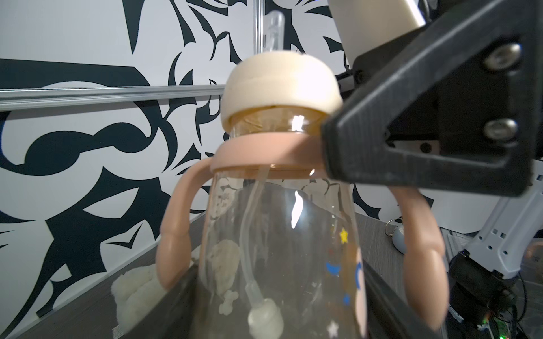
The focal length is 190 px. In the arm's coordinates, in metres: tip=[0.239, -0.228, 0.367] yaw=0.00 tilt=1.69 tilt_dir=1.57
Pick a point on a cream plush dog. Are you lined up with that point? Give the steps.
Cream plush dog: pixel (132, 290)
Spot straight below the gripper: (276, 270)
Offset right in the image ~ -0.247 m
Offset up in the image ~ 0.162 m (measured parallel to the ground, though from here the point appears below the landing spot)
Image right, in the arm's axes = (cos(yaw), sin(yaw)) = (cos(0.00), sin(0.00)) = (1.000, 0.000)
Image up, in the arm's axes = (-sin(yaw), cos(yaw)) = (0.000, 1.000)
Move = offset right * image right + offset up * image up = -0.247 * (1.000, 0.000) + 0.162 * (0.000, 1.000) = (-0.247, 0.162) m
Goal = tip + move = (0.239, -0.228) + (-0.247, 0.162) = (-0.008, -0.066) m
Distance to move = sqrt((-0.247)**2 + 0.162**2) = 0.295 m
Lined up (within 0.02 m)? 0.295 >= 0.02, so no
